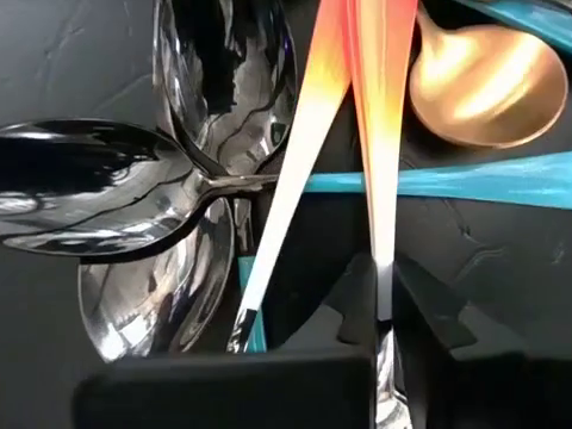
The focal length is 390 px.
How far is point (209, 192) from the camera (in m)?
0.103
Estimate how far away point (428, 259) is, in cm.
11.6
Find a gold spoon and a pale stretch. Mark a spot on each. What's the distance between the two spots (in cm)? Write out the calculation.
Gold spoon: pixel (485, 78), depth ≈ 11.2 cm
Pale stretch: pixel (381, 257), depth ≈ 9.9 cm
Difference across the image ≈ 6.0 cm
Depth difference = 11.2 - 9.9 = 1.3 cm
Straight-line distance = sqrt(difference across the image^2 + depth difference^2) = sqrt(6.0^2 + 1.3^2) = 6.1 cm
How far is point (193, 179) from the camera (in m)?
0.102
